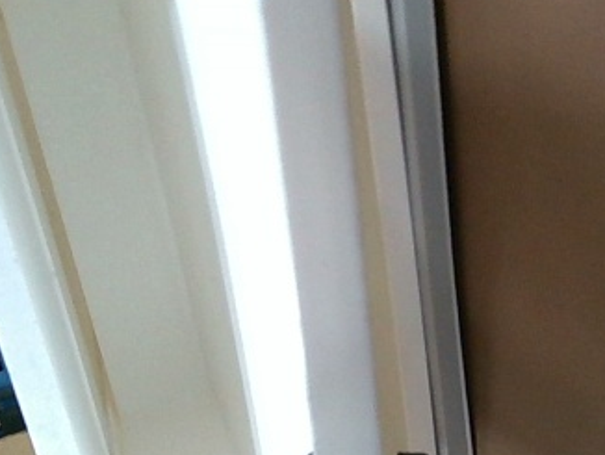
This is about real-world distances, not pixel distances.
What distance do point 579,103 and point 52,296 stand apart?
0.569 ft

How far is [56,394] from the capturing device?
0.239 metres

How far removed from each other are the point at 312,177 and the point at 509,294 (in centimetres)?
15.7

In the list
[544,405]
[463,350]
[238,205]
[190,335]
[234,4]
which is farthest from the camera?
[190,335]

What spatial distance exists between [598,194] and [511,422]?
11.5 cm

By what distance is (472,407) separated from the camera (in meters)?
0.298

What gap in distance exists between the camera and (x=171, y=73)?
30.4 cm

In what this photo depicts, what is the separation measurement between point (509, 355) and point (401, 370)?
0.052m

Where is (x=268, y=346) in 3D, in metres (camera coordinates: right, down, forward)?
(-0.009, 0.033, 0.203)

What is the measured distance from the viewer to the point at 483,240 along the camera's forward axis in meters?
0.257

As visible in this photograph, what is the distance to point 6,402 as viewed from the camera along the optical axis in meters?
0.258

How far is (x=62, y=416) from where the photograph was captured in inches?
9.51

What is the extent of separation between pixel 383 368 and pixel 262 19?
8.31 inches

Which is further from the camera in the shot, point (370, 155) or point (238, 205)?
point (370, 155)

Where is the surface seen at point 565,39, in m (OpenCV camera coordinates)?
(0.071, -0.051, 0.187)

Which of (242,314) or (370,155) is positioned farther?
(370,155)

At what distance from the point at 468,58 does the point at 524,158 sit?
0.043 m

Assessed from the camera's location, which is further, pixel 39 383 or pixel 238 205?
pixel 39 383

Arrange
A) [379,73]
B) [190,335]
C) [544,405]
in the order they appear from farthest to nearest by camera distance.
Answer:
1. [190,335]
2. [379,73]
3. [544,405]

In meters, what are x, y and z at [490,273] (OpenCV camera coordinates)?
(0.069, 0.017, 0.256)

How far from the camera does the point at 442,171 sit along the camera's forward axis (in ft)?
0.879

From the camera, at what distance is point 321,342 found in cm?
11.6

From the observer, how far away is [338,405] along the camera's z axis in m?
0.119
